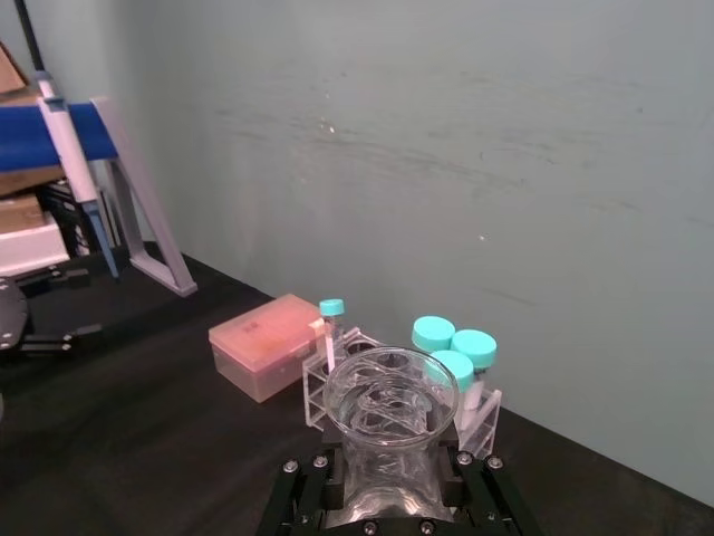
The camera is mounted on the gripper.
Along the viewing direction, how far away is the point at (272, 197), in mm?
1009 millimetres.
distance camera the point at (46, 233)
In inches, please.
58.0 inches.
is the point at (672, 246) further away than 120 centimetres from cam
No.
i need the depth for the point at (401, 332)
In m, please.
0.888 metres.
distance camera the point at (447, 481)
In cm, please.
12.9 centimetres.
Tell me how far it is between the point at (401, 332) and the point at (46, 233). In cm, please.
130.5 centimetres.
